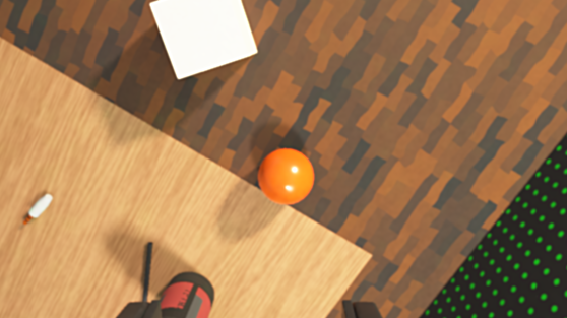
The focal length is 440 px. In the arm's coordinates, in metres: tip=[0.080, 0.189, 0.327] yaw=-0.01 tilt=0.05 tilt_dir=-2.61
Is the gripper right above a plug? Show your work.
Plug: at (39, 207)
Spot straight below the gripper: (288, 126)
Error right in the image ~ -0.212 m
Error up in the image ~ -0.070 m
Image right, in the arm's axes = (cos(yaw), sin(yaw)) = (cos(-0.01), sin(-0.01)) = (1.000, -0.010)
Image up, in the arm's axes = (-sin(yaw), cos(yaw)) = (0.010, 1.000)
Move = error right * image right + error up * image up = -0.212 * (1.000, -0.010) + (-0.070) * (0.010, 1.000) = (-0.213, -0.068) m
Target = tip + move = (0.080, 0.189) + (-0.213, -0.068) = (-0.133, 0.121) m
Distance to move = sqrt((-0.213)**2 + (-0.068)**2) = 0.224 m
Lined up (within 0.02 m)? 0.224 >= 0.02, so no
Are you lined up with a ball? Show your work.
Ball: at (286, 176)
Spot straight below the gripper: (288, 126)
Error right in the image ~ -0.001 m
Error up in the image ~ -0.028 m
Image right, in the arm's axes = (cos(yaw), sin(yaw)) = (cos(-0.01), sin(-0.01)) = (1.000, -0.010)
Image up, in the arm's axes = (-sin(yaw), cos(yaw)) = (0.010, 1.000)
Move = error right * image right + error up * image up = -0.001 * (1.000, -0.010) + (-0.028) * (0.010, 1.000) = (-0.001, -0.028) m
Target = tip + move = (0.080, 0.189) + (-0.001, -0.028) = (0.079, 0.161) m
Distance to move = sqrt((-0.001)**2 + (-0.028)**2) = 0.028 m
Lined up (within 0.02 m)? 0.028 >= 0.02, so no
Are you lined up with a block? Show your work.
Block: at (204, 27)
Spot straight below the gripper: (288, 126)
Error right in the image ~ -0.053 m
Error up in the image ~ 0.075 m
Image right, in the arm's axes = (cos(yaw), sin(yaw)) = (cos(-0.01), sin(-0.01)) = (1.000, -0.010)
Image up, in the arm's axes = (-sin(yaw), cos(yaw)) = (0.010, 1.000)
Move = error right * image right + error up * image up = -0.053 * (1.000, -0.010) + 0.075 * (0.010, 1.000) = (-0.052, 0.076) m
Target = tip + move = (0.080, 0.189) + (-0.052, 0.076) = (0.028, 0.265) m
Distance to move = sqrt((-0.052)**2 + 0.076**2) = 0.092 m
Lined up (within 0.02 m)? 0.092 >= 0.02, so no
